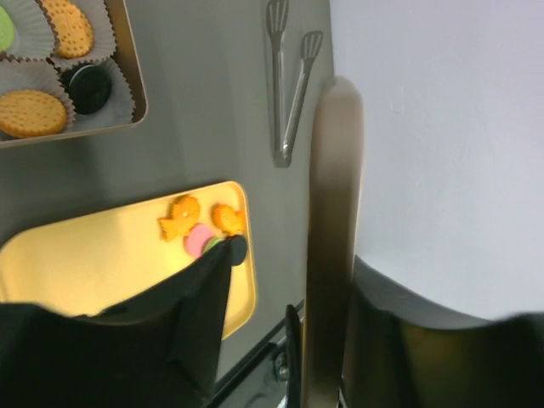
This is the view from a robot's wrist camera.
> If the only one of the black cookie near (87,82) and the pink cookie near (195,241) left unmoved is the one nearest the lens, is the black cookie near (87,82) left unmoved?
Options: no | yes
yes
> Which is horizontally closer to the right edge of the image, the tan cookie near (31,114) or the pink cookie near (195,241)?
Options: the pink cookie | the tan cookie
the pink cookie
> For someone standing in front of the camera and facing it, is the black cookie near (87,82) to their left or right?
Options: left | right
right
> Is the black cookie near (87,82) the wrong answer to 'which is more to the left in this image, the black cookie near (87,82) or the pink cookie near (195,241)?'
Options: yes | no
no
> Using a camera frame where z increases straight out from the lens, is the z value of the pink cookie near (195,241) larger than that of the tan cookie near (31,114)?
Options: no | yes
yes
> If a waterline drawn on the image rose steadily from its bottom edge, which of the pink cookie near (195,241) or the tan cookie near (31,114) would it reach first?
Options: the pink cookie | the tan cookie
the pink cookie
